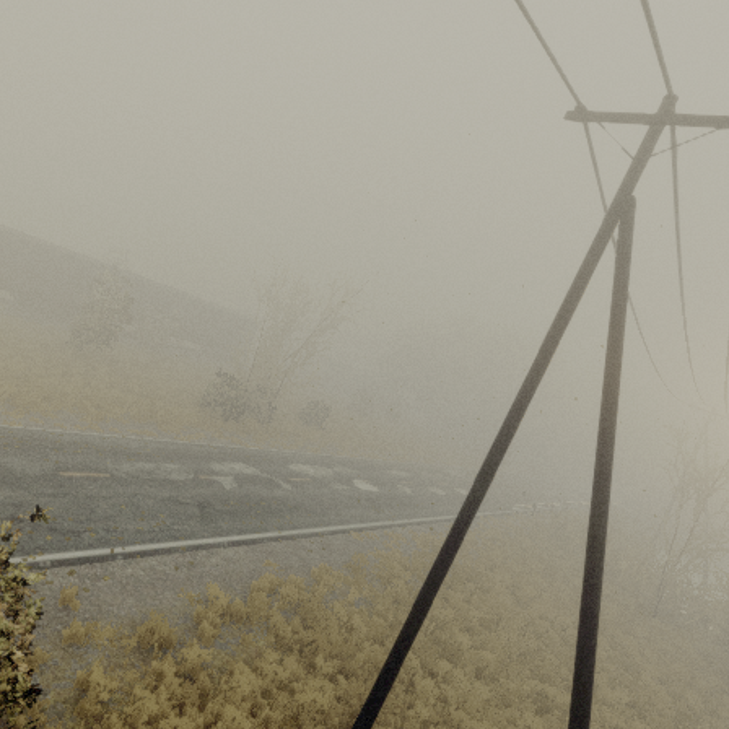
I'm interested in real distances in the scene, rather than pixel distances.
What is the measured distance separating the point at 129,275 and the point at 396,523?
2799 centimetres

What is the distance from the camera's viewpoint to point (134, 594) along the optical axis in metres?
10.9

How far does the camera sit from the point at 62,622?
9271mm

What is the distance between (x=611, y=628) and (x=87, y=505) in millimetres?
19274

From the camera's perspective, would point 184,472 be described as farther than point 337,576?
Yes

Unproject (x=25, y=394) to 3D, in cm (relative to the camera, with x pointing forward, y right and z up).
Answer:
(1822, -1260, -113)

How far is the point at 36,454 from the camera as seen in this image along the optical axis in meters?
14.5

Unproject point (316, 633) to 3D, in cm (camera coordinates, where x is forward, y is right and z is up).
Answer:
(1213, -115, -613)

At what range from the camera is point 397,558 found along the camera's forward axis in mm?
19084

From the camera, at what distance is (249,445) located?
86.5ft

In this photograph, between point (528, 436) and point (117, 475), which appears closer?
point (117, 475)

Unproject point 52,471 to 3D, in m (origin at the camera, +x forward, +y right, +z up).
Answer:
(13.97, -8.77, -3.00)

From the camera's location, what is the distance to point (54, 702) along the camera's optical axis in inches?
305

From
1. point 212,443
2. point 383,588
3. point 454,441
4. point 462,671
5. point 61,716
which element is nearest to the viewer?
point 61,716

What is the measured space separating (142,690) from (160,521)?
6281 millimetres

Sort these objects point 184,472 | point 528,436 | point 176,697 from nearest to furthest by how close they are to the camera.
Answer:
1. point 176,697
2. point 184,472
3. point 528,436

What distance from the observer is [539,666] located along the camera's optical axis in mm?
15486

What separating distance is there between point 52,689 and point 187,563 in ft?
16.8

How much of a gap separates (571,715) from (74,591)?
8682 millimetres

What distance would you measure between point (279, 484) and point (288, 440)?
9829 mm

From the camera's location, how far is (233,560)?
14.2m

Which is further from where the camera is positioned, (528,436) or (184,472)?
(528,436)
